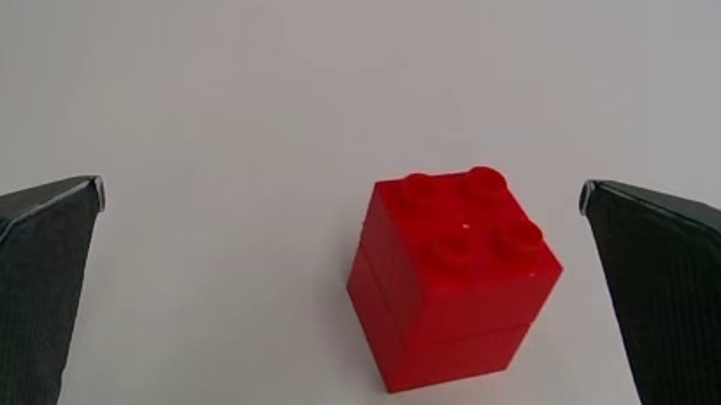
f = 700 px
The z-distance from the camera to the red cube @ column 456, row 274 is 5.5 inches.
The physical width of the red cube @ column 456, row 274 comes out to 2.0 inches.
